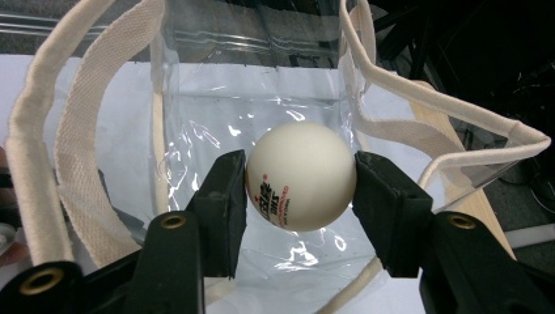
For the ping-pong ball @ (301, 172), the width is 4cm.
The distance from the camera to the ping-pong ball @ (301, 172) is 8cm.
